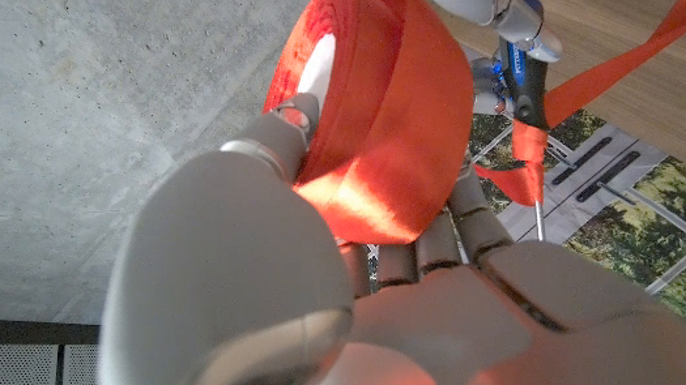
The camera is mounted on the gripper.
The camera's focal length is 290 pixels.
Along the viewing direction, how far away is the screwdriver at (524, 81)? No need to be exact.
247 mm
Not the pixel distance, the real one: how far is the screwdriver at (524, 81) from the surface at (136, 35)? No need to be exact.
826 mm
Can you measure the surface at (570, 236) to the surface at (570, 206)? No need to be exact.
51 mm
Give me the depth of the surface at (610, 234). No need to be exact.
461 mm
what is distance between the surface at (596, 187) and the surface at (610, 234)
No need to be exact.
80 mm
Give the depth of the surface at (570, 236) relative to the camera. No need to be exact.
482 mm
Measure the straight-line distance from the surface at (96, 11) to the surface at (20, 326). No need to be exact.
977 mm
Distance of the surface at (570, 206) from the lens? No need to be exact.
501 mm
